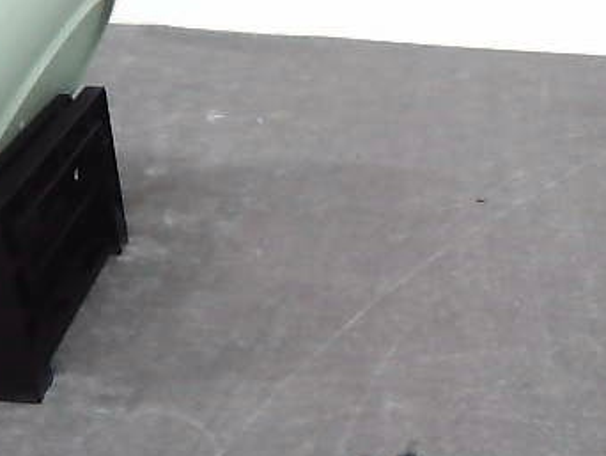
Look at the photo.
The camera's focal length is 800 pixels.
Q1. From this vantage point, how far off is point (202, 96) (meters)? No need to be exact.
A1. 0.58

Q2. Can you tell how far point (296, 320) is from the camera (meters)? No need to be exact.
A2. 0.35

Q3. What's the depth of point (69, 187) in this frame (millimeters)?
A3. 334

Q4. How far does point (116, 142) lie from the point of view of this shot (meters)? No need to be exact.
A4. 0.51

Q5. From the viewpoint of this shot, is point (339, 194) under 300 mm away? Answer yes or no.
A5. No

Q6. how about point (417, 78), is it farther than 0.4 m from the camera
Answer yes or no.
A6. Yes

